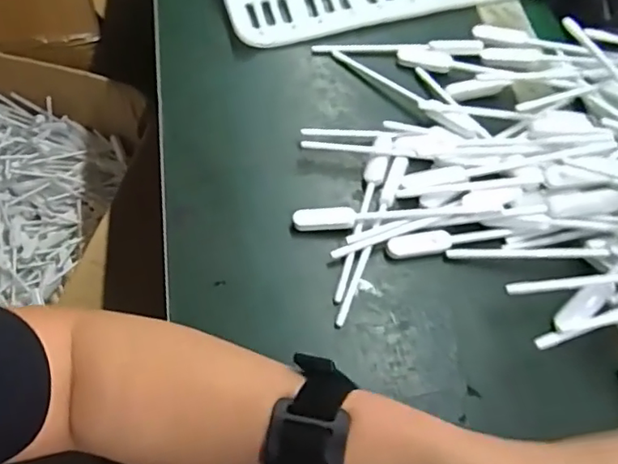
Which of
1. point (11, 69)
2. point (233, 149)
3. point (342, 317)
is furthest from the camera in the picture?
point (11, 69)

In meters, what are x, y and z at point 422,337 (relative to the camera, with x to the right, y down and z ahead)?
(0.074, 0.071, 0.398)

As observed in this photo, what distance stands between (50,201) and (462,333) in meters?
0.591

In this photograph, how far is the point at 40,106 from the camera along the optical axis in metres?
0.767

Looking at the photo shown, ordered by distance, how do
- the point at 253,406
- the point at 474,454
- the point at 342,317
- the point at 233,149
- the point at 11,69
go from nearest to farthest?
the point at 474,454 < the point at 253,406 < the point at 342,317 < the point at 233,149 < the point at 11,69

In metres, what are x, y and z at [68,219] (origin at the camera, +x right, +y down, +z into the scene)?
(-0.341, -0.018, 0.744)

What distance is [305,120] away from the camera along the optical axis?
1.562 ft

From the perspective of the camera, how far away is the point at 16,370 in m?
0.247

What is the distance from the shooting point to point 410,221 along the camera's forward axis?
1.394 feet

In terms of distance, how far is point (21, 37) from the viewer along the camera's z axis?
0.761 metres

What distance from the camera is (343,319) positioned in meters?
0.394

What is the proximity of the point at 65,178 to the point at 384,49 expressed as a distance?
0.482 meters

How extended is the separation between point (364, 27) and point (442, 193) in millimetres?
188

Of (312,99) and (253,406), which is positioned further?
(312,99)

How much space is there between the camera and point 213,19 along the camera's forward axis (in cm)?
52.0

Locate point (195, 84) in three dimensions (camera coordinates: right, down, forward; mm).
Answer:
(-100, -128, 475)

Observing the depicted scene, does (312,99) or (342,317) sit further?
(312,99)

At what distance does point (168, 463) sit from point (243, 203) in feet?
0.689

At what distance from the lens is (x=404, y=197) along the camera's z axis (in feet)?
1.427

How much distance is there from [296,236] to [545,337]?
0.569 ft

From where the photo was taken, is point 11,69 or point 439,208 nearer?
point 439,208

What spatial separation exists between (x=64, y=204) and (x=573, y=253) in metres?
0.628

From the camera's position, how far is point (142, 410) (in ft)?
0.885
